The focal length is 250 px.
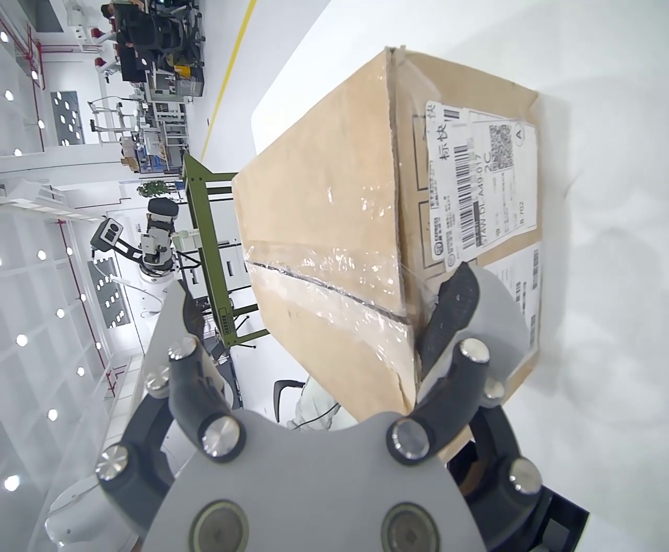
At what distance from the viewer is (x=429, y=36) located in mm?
226

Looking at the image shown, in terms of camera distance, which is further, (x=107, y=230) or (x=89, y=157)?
(x=89, y=157)

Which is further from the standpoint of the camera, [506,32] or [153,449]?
[506,32]

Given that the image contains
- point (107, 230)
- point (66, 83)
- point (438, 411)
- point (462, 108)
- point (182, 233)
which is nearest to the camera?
point (438, 411)

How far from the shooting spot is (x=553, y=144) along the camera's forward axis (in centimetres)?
17.1

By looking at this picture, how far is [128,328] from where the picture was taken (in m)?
5.84

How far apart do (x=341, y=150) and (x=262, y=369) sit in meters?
4.06

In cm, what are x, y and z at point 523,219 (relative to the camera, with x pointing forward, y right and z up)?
(16.9, 14.3, 3.4)

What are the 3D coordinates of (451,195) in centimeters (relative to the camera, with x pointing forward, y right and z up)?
(12.4, 6.5, 3.6)

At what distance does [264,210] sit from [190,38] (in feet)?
14.03

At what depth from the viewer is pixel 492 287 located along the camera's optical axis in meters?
0.08

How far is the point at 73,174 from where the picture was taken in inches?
183.53

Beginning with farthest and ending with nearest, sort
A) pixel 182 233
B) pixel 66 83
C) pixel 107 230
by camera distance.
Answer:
pixel 66 83
pixel 182 233
pixel 107 230

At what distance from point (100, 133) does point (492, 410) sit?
22.880 feet

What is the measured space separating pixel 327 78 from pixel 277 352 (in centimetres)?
313.4

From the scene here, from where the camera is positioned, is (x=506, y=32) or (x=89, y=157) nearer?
(x=506, y=32)

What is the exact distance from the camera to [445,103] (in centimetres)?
11.5

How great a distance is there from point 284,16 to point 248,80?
80.8 cm

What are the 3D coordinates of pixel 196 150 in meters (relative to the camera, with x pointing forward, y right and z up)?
(4.499, -2.333, 2.124)

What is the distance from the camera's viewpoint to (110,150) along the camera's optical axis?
4831mm

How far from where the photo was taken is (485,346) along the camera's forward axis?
0.222ft

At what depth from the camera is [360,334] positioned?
6.35 inches

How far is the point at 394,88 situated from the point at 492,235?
0.342ft
